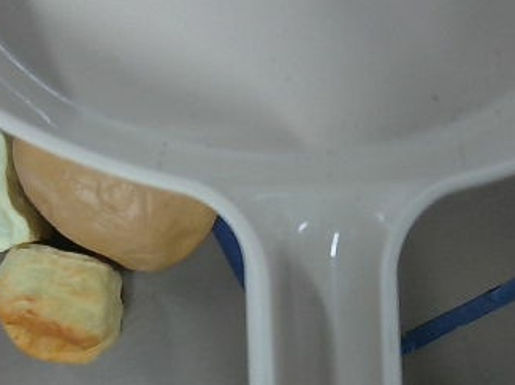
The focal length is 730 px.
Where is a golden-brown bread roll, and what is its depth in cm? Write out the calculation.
Location: (141, 225)
Endpoints: (23, 186), (197, 245)
Span in the image = √((197 − 23)² + (245 − 186)²) = 184 px
Actual span ≈ 7.7 cm
Depth = focal length × actual span ÷ span in the image = 730 × 7.7 ÷ 184 = 30.5 cm
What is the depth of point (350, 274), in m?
0.152
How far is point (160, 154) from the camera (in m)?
0.190
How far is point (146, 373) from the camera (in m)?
0.366
